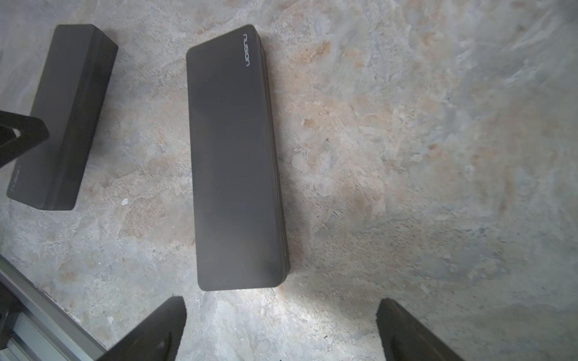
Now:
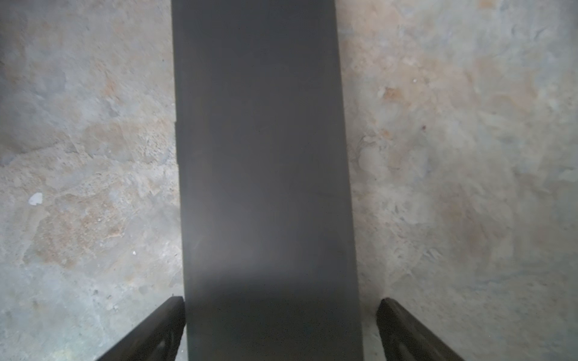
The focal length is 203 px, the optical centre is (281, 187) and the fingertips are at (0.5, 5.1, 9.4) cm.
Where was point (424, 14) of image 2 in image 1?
[324, 75]
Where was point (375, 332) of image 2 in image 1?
[305, 263]
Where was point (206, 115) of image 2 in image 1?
[207, 147]
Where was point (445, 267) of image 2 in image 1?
[345, 220]
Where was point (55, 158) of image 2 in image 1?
[134, 179]
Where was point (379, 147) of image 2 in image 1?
[303, 153]
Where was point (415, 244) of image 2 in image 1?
[326, 208]
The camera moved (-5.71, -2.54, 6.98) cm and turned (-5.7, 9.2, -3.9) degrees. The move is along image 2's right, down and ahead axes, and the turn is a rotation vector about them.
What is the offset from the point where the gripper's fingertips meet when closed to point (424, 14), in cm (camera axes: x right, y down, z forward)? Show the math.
Same point in image 1: (324, 75)
Lens distortion: small
Corrected for the turn = (324, 75) rotated by (5.7, -9.2, 3.9) degrees = (301, 53)
Disparity in x = 301 − 424 = -123 px
Pixels from centre = 301 − 281 = 20 px
Depth = (focal length × move right − pixels from centre × move ahead) / disparity = (203 × (-5.71) − 20 × 6.98) / (-123) = (-1159.13 − 139.6) / (-123) = -1298.73 / (-123) = 10.6 cm
Right of the camera ≈ 7.5 cm
Down from the camera ≈ -8.5 cm
From the fingertips = (right, down, depth) − fingertips = (7.5, -8.5, 10.6) − (0.5, 5.1, 9.4) = (7.0, -13.6, 1.2) cm
Would the fingertips close on that exact spot? no
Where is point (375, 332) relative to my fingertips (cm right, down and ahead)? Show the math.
Same point in image 1: (305, 263)
Lens distortion: small
Corrected for the turn = (305, 263) rotated by (5.7, -9.2, 3.9) degrees = (268, 241)
Disparity in x = 268 − 375 = -107 px
Pixels from centre = 268 − 281 = -13 px
Depth = (focal length × move right − pixels from centre × move ahead) / disparity = (203 × (-5.71) − (-13) × 6.98) / (-107) = (-1159.13 − (-90.74)) / (-107) = -1068.39 / (-107) = 10.0 cm
Right of the camera ≈ 4.6 cm
Down from the camera ≈ 6.7 cm
From the fingertips = (right, down, depth) − fingertips = (4.6, 6.7, 10.0) − (0.5, 5.1, 9.4) = (4.1, 1.6, 0.6) cm
Would the fingertips close on that exact spot? maybe
